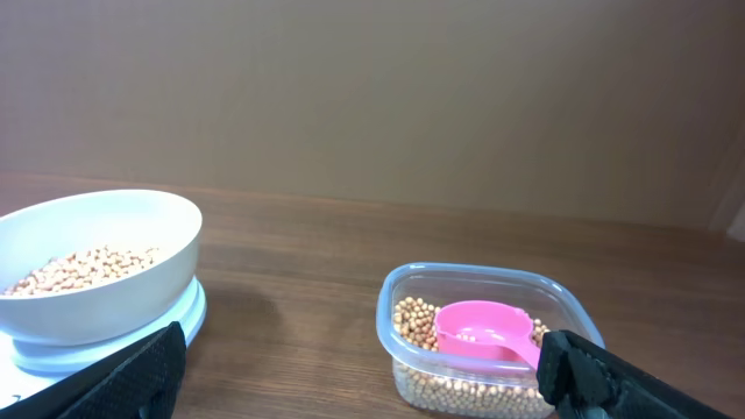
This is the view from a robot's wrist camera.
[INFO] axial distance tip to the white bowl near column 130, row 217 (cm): 26
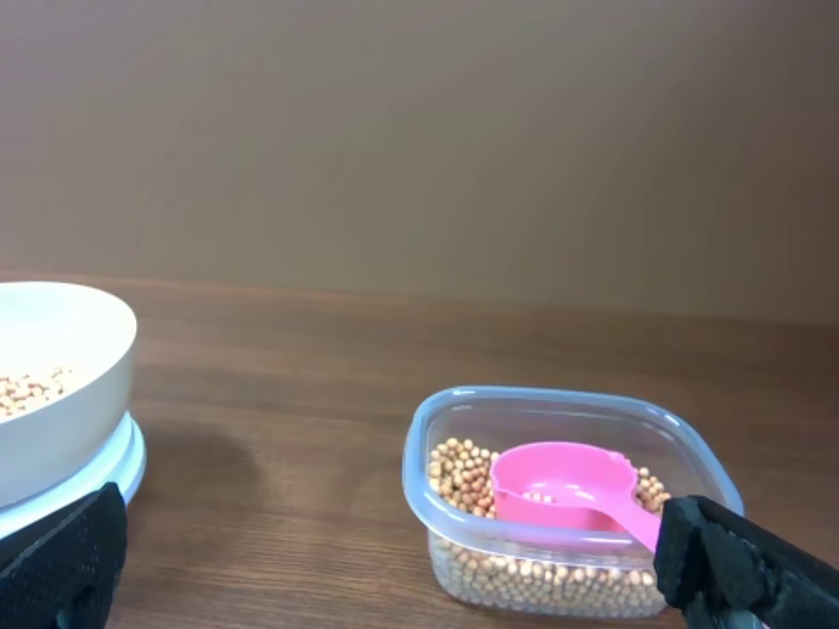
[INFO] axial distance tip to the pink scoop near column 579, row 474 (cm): 18
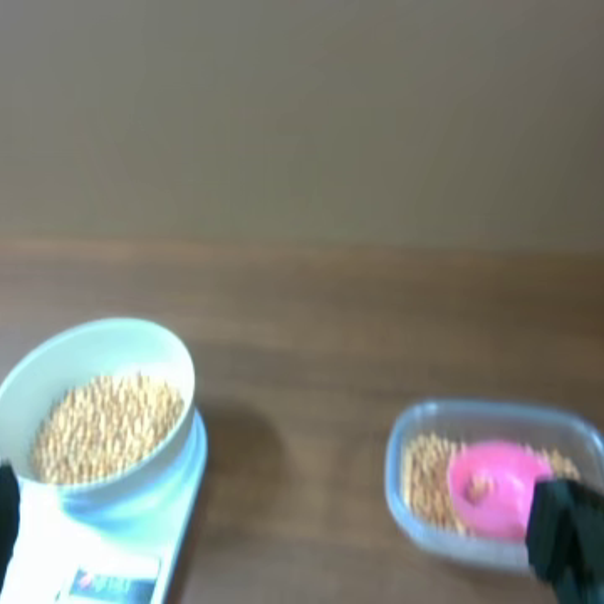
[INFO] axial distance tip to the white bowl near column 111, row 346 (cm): 37
